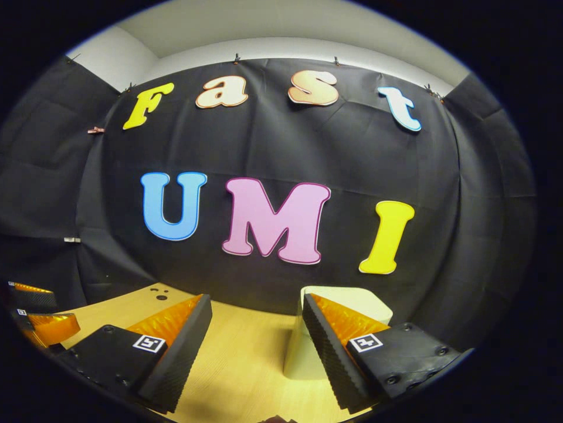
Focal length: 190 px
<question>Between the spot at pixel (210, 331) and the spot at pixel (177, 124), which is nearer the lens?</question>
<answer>The spot at pixel (210, 331).</answer>
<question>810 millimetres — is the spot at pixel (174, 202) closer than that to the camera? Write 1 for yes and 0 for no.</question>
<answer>1</answer>
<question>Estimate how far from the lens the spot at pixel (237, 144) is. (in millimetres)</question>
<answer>603 millimetres.</answer>
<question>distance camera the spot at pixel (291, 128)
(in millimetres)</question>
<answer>590 millimetres.</answer>
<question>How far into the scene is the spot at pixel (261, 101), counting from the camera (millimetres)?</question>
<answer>588 millimetres.</answer>
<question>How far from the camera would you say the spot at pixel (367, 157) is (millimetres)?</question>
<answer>569 millimetres.</answer>
